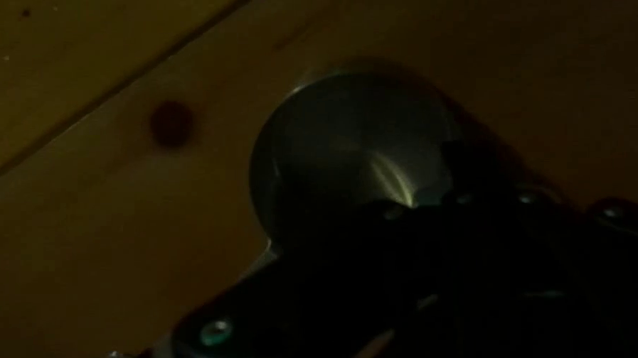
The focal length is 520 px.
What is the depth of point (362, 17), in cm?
18.2
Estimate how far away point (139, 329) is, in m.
0.213
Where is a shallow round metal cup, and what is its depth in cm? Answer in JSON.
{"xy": [355, 132], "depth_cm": 17.2}
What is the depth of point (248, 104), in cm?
18.9
